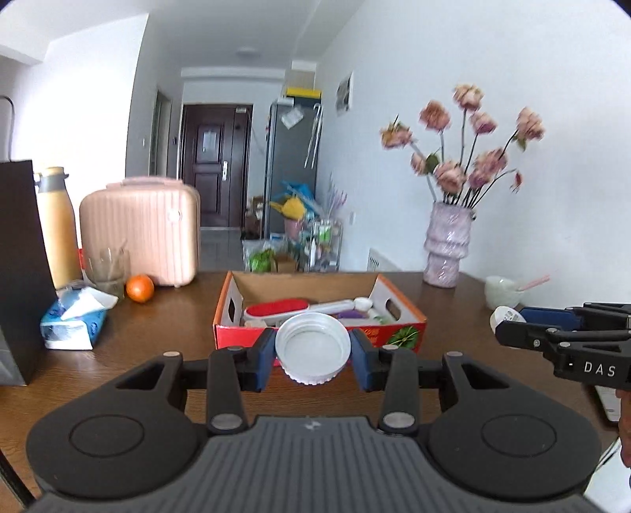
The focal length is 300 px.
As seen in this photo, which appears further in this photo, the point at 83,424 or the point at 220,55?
the point at 220,55

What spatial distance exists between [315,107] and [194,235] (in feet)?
9.530

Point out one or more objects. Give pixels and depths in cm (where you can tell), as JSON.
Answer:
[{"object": "brown table", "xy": [166, 336], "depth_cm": 46.4}, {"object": "pink case", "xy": [146, 233], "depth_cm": 59.2}, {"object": "glass", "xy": [107, 272]}, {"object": "red-and-white lint brush", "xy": [276, 308], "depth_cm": 55.1}, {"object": "yellow flask", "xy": [59, 229]}, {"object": "open red cardboard box", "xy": [239, 337], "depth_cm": 39.5}]

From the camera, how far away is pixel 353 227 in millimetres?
2156

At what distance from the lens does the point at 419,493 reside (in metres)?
0.037

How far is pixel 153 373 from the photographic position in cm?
8.2

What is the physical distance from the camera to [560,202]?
571 mm

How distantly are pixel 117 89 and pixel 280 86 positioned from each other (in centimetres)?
292.4

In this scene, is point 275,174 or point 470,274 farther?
point 275,174

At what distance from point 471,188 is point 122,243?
0.885m

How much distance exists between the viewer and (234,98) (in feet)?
13.994

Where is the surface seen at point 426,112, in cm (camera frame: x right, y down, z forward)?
(26.3, -35.3, 59.1)

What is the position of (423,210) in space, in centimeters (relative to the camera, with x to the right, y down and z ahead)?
(50.6, -24.3, 127.7)

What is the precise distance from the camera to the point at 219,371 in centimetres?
8.4

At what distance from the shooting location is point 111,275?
55.2 centimetres

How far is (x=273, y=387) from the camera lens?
14.93 inches

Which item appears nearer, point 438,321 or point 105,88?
point 438,321

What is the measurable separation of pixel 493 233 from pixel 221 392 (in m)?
1.003
